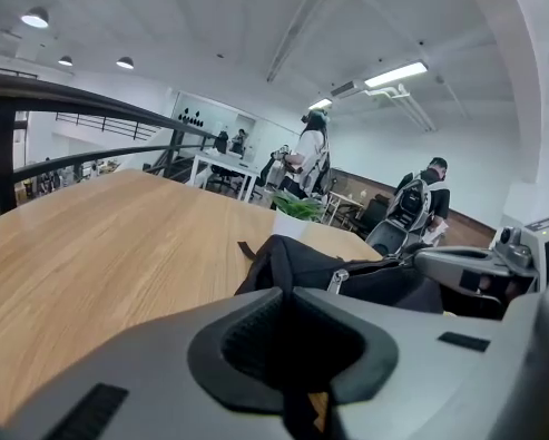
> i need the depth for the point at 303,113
5.14 m
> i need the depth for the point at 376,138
3.54 m
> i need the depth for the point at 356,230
3.52 m
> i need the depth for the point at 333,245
0.63 m
